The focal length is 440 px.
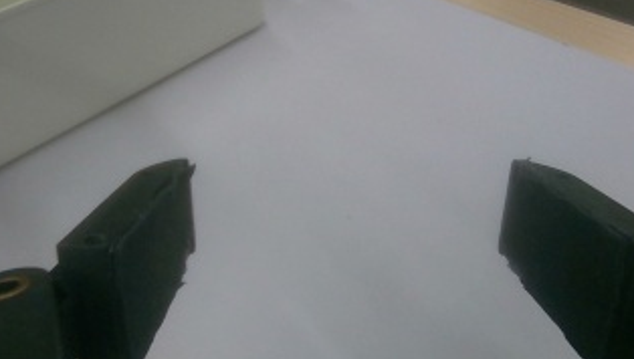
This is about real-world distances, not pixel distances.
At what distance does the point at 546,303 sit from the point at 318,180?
189 mm

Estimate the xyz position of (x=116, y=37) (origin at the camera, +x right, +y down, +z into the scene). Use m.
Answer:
(-0.136, -0.096, 0.289)

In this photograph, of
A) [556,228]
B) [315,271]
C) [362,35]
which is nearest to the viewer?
[556,228]

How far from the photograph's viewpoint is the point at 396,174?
0.878 feet

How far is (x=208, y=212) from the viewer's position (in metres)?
0.258

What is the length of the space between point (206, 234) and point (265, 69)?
0.152 metres

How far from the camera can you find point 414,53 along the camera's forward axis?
345mm

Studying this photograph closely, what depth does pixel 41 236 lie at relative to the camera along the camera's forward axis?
25.4cm

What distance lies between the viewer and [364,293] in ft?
0.726

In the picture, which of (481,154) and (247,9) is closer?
(481,154)

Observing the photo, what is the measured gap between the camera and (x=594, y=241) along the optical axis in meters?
0.073

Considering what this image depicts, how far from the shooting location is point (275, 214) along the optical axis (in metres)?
0.255

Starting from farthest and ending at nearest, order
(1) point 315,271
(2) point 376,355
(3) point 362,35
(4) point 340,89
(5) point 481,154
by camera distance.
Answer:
(3) point 362,35
(4) point 340,89
(5) point 481,154
(1) point 315,271
(2) point 376,355

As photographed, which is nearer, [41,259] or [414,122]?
[41,259]

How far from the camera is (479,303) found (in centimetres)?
21.5

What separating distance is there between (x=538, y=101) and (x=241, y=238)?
218mm

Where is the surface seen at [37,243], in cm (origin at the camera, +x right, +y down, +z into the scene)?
(-16.1, 3.7, 25.1)

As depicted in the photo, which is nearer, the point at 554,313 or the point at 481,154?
the point at 554,313

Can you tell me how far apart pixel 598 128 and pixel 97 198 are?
1.044 ft

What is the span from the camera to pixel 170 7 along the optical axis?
0.999 feet

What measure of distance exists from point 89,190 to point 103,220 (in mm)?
229

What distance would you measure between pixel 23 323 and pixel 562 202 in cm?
8.6

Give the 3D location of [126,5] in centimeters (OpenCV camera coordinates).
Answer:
(-12.6, -11.6, 28.1)
